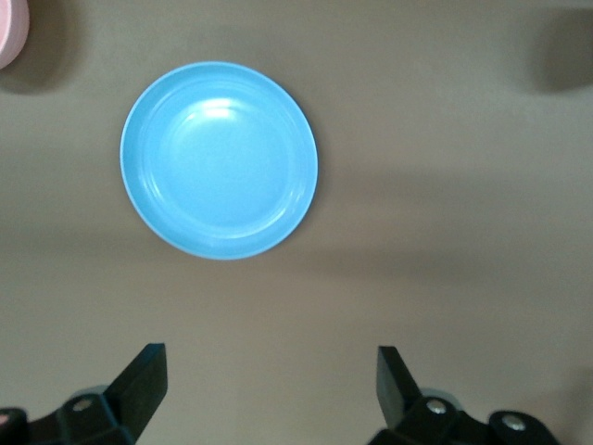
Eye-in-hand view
A hand reaching in from which edge of the photo is more likely to knock the pink bowl at column 19, row 19, right or left?
=> left
The pink bowl at column 19, row 19 lands on which side, left or right, if the image is flipped top-to-bottom?
=> left
